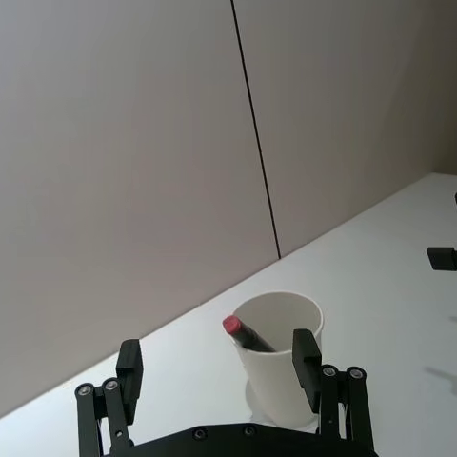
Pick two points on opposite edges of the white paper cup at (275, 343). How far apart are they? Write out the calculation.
Physical size ≈ 12.1 cm
Edge pixels: (269, 416), (281, 291)
Apparent size = sqrt((281 - 269)^2 + (416 - 291)^2) = 126 px
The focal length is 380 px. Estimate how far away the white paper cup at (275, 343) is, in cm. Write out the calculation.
Depth = focal length * physical size / apparent size = 380 * 12.1 / 126 = 36.5 cm
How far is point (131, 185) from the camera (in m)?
0.48
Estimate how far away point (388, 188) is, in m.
0.74
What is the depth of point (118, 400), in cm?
15.3
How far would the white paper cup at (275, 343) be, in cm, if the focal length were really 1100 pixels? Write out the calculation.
Depth = focal length * physical size / apparent size = 1100 * 12.1 / 126 = 105.6 cm
